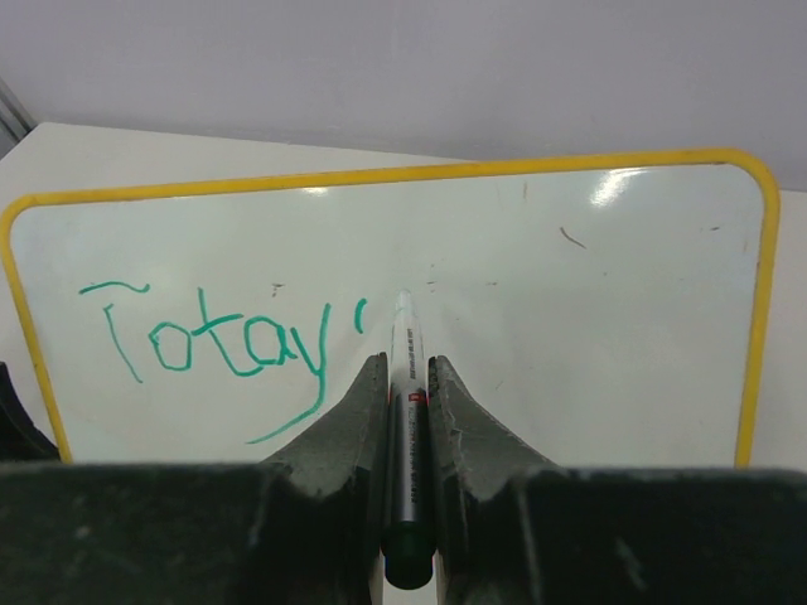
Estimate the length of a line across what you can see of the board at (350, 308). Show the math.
Actual size ≈ 34.5 cm
Endpoints: (18, 308), (766, 308)
Size in pixels = 766 − 18 = 748 px
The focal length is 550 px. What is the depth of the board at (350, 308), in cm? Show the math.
Distance from the camera = focal length × actual size ÷ size in pixels = 550 × 34.5 ÷ 748 = 25.4 cm
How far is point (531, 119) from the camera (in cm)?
57.4
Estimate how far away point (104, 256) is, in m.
0.257
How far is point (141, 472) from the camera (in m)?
0.034
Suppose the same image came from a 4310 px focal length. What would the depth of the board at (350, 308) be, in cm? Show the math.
Distance from the camera = focal length × actual size ÷ size in pixels = 4310 × 34.5 ÷ 748 = 198.8 cm
